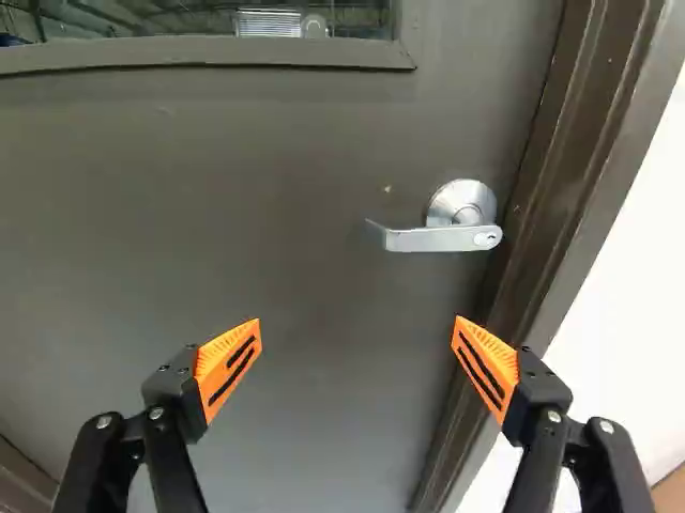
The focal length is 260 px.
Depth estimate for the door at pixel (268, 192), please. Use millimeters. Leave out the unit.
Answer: 291
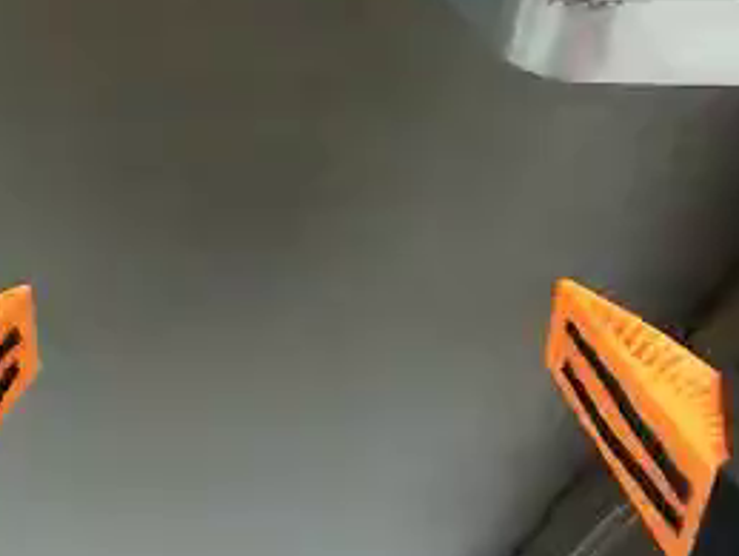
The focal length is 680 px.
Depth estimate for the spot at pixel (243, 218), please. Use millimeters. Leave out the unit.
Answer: 277
